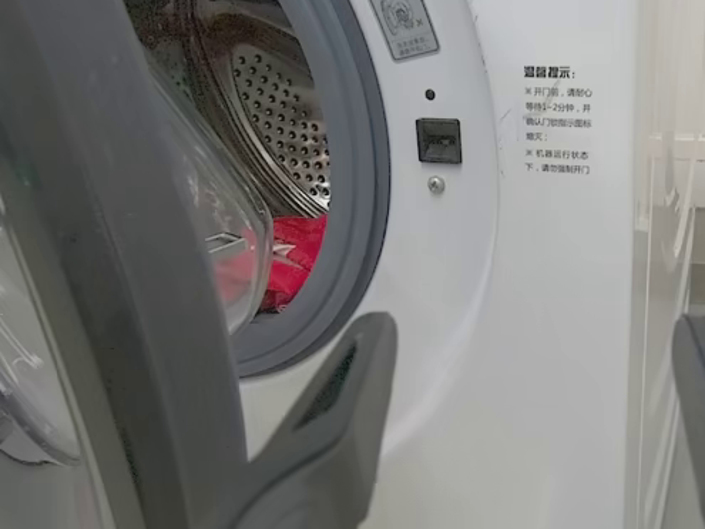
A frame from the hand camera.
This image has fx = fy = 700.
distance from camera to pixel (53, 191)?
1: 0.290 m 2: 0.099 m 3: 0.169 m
3
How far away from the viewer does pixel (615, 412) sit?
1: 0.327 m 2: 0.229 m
1
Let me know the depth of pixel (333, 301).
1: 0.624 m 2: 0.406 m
2
